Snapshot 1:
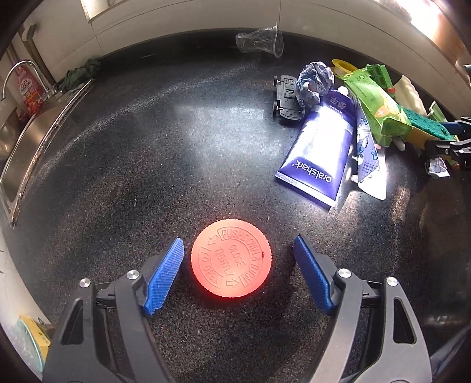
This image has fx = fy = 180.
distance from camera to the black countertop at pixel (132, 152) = 16cm
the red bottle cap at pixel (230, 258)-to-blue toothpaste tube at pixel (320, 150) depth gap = 4cm
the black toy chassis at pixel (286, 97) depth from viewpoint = 17cm
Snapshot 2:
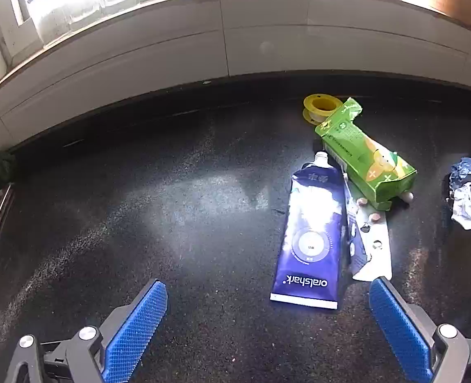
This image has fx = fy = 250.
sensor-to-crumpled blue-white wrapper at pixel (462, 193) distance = 19cm
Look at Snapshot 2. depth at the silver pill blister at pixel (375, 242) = 20cm
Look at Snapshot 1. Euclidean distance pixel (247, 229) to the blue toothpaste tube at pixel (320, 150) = 10cm
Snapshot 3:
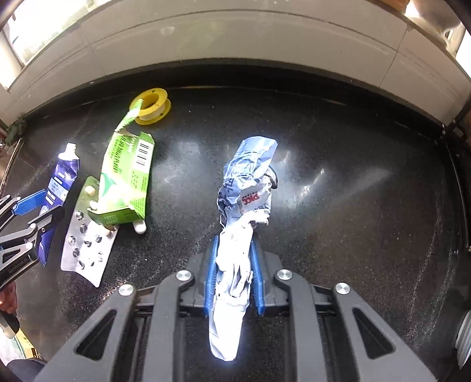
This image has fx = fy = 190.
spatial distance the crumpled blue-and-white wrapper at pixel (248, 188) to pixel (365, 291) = 16cm
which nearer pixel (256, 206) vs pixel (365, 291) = pixel (256, 206)
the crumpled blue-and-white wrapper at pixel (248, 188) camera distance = 11cm
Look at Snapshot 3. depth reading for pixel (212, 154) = 20cm
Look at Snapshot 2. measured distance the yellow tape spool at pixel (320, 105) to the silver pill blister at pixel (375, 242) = 21cm
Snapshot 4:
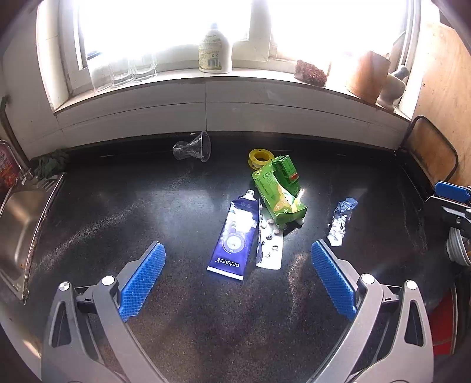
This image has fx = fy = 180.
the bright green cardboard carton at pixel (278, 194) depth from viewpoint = 30cm
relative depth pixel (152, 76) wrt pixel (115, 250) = 7cm
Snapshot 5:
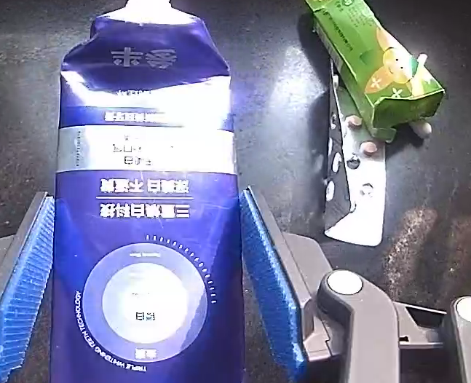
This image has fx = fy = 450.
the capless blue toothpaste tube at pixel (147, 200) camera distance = 12cm
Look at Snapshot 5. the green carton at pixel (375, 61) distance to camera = 28cm
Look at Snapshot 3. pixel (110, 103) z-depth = 26cm
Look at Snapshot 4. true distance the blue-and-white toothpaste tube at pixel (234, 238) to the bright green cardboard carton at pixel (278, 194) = 10cm
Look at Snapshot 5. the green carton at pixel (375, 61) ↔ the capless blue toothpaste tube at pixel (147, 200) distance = 21cm
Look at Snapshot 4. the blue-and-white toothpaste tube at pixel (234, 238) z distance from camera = 27cm
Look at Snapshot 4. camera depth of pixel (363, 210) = 33cm
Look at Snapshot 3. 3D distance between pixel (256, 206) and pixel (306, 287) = 5cm
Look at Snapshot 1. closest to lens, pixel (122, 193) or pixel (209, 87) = pixel (122, 193)
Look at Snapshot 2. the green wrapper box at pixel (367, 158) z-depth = 22cm
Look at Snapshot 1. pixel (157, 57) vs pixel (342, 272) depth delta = 21cm
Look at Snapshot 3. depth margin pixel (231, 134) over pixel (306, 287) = 14cm
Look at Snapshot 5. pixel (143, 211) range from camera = 12cm
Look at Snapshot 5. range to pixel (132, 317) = 11cm
